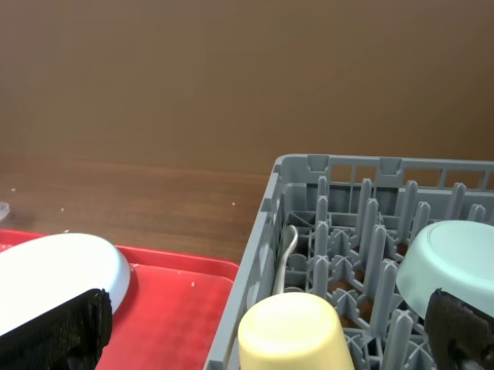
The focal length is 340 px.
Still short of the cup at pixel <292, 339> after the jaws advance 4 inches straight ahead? no
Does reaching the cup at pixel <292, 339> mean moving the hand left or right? right
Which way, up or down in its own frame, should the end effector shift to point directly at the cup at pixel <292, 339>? down
